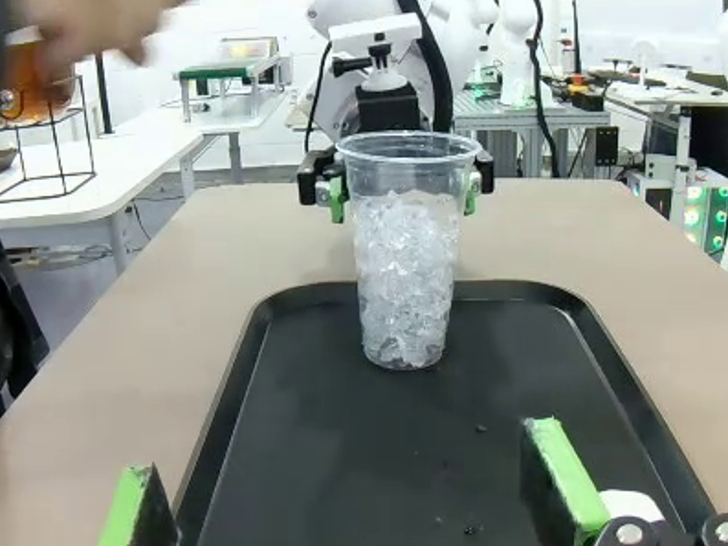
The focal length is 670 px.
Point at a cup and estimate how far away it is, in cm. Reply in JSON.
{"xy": [409, 178], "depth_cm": 37.9}
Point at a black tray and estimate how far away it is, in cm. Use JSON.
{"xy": [351, 508], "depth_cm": 32.3}
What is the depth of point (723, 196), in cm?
243.7
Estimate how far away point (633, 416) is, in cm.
36.7
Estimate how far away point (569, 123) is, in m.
2.171
